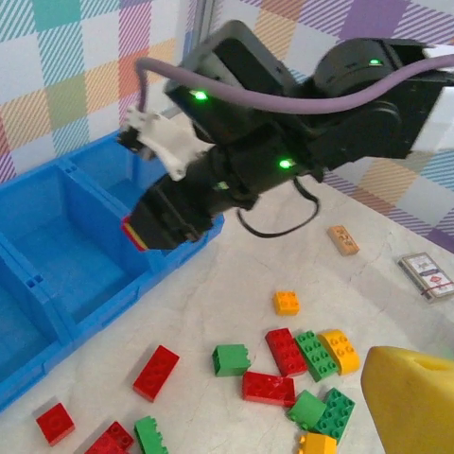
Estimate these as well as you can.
Q: Would nudging the binned red lego near (x=162, y=363) rightward in the camera's view give it more room from the yellow brick near (x=311, y=440)?
A: no
Q: Suppose a pointer is wrongly resting on the yellow brick near (x=311, y=440) instead of the binned red lego near (x=162, y=363). To fix it, should it slide left or right in the picture?
A: left
Q: Pulling a blind down over this picture from the top, which disappears first: the binned red lego near (x=162, y=363) or the yellow brick near (x=311, y=440)?
A: the binned red lego
